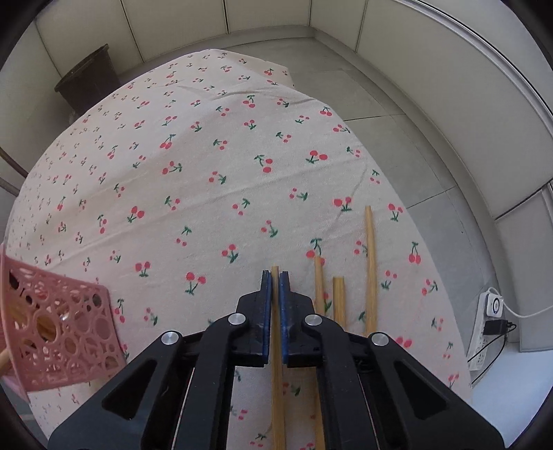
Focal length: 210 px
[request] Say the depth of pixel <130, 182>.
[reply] 14.8 centimetres
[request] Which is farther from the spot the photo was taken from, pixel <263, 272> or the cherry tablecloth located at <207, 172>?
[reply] The cherry tablecloth located at <207, 172>
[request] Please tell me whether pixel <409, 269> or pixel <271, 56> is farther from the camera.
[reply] Pixel <271, 56>
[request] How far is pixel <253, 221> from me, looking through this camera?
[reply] 14.0 centimetres
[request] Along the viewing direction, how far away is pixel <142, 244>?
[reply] 13.4 centimetres
